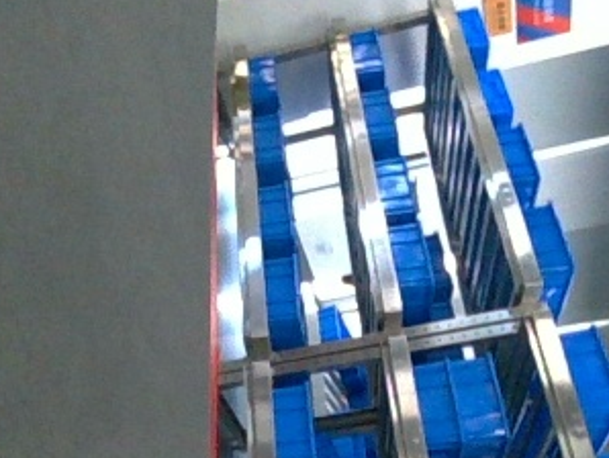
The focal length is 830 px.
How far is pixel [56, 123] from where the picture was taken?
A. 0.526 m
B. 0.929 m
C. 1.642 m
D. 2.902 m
A
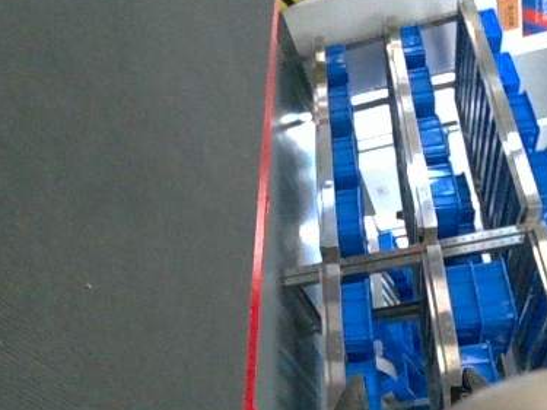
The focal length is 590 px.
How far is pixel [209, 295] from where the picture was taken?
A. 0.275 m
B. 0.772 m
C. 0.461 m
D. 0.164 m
C
